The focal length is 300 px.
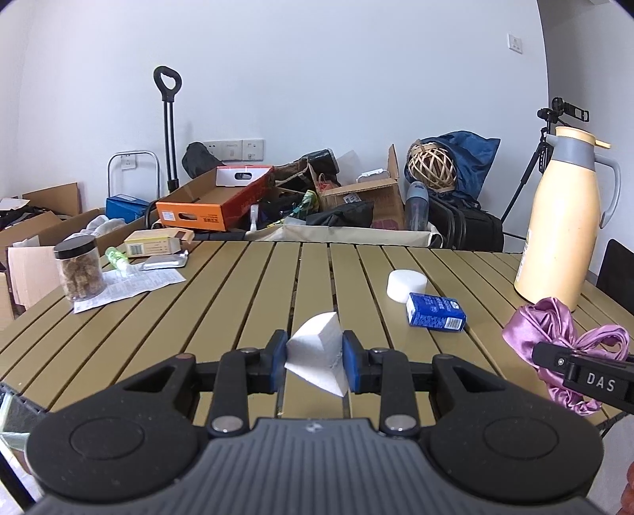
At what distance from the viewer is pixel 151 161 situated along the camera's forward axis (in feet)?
3.613

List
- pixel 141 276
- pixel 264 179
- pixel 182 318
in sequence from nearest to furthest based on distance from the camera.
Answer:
pixel 182 318
pixel 141 276
pixel 264 179

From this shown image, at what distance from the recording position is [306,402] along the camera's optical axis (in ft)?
0.814

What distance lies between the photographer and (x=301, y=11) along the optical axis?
89.0 centimetres

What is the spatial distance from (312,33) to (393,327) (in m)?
1.172

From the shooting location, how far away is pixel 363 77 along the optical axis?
3.299 feet

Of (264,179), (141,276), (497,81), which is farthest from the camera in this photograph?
(497,81)

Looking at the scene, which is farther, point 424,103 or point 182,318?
point 424,103

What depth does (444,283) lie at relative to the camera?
1.598 ft

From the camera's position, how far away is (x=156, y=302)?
39.8 cm

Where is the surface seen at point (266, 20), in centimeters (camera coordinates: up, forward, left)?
(101.0, 90.1, 20.4)

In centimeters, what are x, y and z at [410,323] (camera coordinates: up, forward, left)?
(-7.7, 36.2, -12.2)

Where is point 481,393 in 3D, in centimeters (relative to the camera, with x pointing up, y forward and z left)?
(-3.5, 6.5, -4.5)

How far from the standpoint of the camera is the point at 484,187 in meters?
1.147

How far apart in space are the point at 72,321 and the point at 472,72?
5.089ft

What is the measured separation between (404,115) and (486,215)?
0.525m

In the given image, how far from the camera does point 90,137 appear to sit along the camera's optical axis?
3.346 ft

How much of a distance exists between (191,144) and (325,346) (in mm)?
1154

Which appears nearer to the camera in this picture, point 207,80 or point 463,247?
point 463,247

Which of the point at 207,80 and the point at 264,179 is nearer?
the point at 264,179

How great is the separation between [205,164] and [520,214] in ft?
4.706

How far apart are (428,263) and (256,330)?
0.383 metres

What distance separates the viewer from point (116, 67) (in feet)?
2.990
